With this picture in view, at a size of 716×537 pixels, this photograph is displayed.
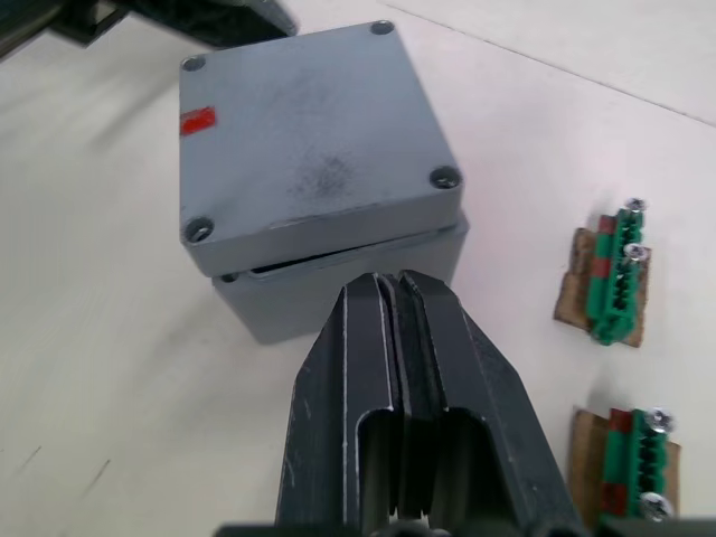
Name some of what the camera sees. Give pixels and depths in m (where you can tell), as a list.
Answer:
- grey lid (313,145): 0.113 m
- grey box (331,297)

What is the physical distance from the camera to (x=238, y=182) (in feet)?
0.353

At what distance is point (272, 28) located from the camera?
0.155m

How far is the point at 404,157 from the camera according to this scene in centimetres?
10.9

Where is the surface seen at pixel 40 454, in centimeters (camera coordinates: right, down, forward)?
(-10.3, 6.1, 14.0)

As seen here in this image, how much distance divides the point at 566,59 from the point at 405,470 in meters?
0.230

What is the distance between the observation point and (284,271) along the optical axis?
0.373 feet

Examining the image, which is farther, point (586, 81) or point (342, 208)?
point (586, 81)

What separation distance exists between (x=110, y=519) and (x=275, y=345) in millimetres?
71

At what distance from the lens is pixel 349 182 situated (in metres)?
0.105

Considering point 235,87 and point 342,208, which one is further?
point 235,87

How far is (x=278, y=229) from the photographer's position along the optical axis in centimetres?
10.0

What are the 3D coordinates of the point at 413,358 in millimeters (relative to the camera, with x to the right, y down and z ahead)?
(9, 15, 69)

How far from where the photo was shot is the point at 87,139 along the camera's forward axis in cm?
21.1

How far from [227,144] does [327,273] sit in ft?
0.142

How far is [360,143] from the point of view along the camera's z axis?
11.2cm

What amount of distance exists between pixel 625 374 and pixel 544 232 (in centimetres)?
5.8
